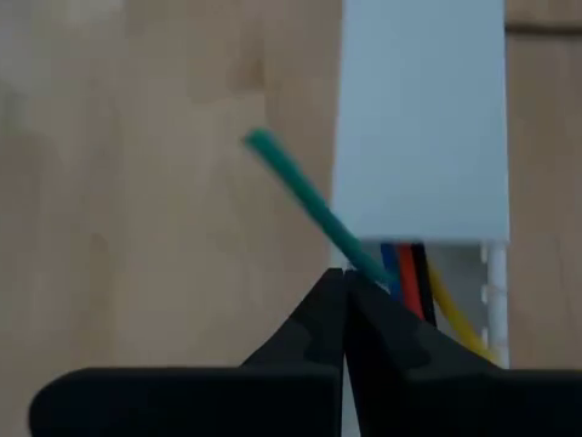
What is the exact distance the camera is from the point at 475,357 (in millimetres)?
60

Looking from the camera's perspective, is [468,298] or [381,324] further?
[468,298]

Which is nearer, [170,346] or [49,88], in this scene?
[170,346]

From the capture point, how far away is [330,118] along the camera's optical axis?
187mm

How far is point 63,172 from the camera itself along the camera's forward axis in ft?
0.74

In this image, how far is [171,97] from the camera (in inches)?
8.56

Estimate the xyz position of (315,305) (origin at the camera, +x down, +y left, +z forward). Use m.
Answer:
(0.018, -0.005, 0.081)

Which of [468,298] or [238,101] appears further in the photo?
[238,101]

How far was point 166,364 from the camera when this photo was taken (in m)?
0.18

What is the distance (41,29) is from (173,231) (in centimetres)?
17.9

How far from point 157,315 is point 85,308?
4.2 cm

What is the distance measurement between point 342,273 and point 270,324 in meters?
0.08

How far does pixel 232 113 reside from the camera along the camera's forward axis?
0.670 feet

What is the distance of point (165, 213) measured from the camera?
0.20m

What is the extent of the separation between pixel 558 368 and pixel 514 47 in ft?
0.44

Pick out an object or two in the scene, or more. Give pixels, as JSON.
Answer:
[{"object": "teal strand", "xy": [297, 187]}]

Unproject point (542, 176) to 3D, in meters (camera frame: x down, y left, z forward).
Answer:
(-0.017, -0.100, 0.152)

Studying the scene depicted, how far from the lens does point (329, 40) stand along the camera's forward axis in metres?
0.20
